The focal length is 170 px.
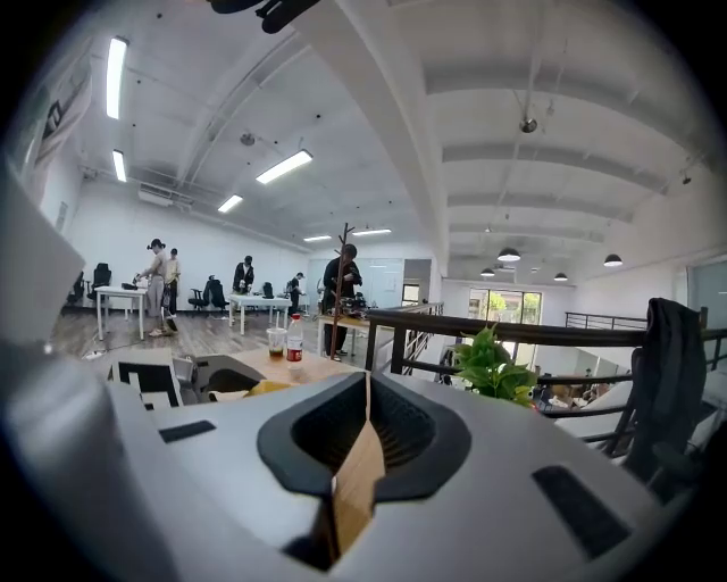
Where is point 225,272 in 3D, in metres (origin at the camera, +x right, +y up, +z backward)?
(-4.776, 0.578, -4.833)

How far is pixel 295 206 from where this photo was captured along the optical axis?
5.097m

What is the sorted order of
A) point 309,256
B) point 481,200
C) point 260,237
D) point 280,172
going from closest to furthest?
point 280,172, point 481,200, point 260,237, point 309,256

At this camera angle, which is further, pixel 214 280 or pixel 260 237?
pixel 260 237

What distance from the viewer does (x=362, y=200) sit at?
183.16 inches

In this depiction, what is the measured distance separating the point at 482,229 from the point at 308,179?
212.06 inches

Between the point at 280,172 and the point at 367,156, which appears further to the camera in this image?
the point at 367,156

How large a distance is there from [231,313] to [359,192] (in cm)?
443.6

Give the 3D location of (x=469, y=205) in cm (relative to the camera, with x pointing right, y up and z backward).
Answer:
(262.6, 215.7, -377.0)

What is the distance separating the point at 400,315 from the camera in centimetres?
82.3

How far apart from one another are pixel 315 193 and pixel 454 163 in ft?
11.774

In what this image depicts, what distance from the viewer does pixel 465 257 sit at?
6.461 m

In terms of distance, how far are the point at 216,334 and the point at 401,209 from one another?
18.713 ft

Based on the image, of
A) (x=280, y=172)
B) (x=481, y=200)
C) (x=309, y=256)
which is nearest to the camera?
(x=280, y=172)

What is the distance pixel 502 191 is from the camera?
3.050 m

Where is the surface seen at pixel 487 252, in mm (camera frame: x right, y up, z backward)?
(4905, 1482, -6082)

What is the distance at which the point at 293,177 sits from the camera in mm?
3610

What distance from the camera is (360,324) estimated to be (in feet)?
6.243

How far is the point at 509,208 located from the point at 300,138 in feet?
16.762

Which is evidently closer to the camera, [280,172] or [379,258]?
[280,172]

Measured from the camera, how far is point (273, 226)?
228.80 inches

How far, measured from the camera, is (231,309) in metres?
3.465

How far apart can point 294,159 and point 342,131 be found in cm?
109.7
